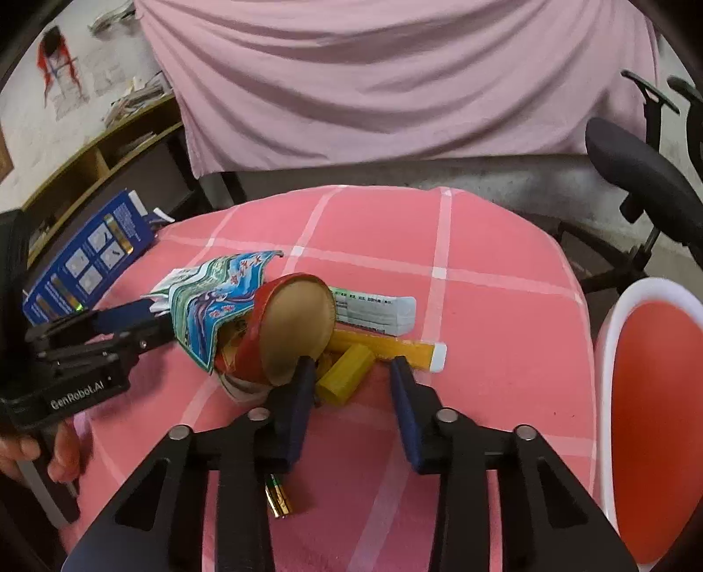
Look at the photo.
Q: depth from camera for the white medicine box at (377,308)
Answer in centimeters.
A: Its depth is about 13.5 centimeters.
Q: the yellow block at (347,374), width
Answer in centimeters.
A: The yellow block at (347,374): about 1.5 centimeters.
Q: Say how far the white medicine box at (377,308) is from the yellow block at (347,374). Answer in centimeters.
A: approx 3.8 centimeters
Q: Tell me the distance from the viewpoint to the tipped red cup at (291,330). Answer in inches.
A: 4.3 inches or so.
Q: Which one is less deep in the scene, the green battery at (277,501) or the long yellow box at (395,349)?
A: That would be the green battery.
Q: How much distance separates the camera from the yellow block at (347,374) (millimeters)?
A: It's about 115 millimeters away.
